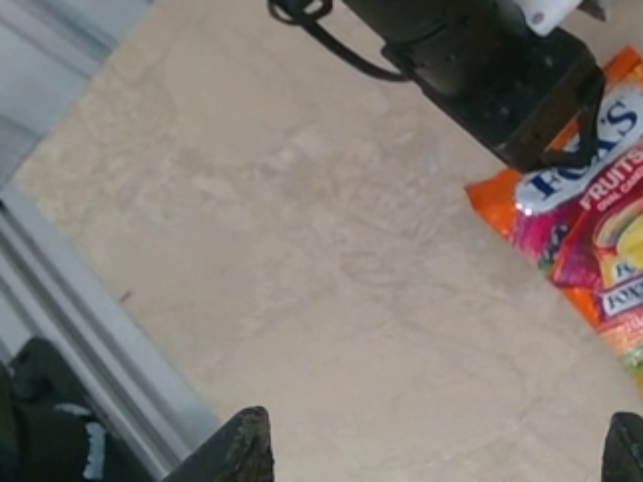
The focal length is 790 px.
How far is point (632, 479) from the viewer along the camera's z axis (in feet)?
0.268

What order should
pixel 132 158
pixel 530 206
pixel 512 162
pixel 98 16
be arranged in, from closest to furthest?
pixel 512 162 → pixel 530 206 → pixel 132 158 → pixel 98 16

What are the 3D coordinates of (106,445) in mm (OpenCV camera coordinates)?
(-139, 134, 554)

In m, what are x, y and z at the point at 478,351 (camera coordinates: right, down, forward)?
(0.091, 0.063, 0.448)

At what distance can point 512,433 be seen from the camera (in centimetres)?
42.4

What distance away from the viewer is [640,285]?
0.390 meters

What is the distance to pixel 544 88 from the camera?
1.144ft

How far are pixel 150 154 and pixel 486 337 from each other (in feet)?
1.049

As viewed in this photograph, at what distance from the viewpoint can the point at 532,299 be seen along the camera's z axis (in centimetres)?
44.1

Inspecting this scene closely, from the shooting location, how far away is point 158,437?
54.4cm

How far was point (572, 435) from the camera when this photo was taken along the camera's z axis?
40.7 centimetres

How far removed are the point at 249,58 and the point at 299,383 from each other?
0.261m

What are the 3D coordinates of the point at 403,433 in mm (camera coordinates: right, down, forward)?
(48, 110, 457)

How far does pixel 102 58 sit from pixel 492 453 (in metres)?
0.549

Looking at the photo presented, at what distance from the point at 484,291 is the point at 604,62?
0.528 feet

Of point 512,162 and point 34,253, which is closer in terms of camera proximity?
point 512,162

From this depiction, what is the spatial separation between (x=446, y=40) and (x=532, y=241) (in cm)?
14.6

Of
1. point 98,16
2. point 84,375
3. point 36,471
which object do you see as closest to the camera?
point 36,471

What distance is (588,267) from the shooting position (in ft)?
1.328

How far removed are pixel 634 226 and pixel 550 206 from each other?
0.158ft

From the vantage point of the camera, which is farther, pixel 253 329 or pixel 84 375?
pixel 84 375

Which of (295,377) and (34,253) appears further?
(34,253)

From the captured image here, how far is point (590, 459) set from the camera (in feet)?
1.306
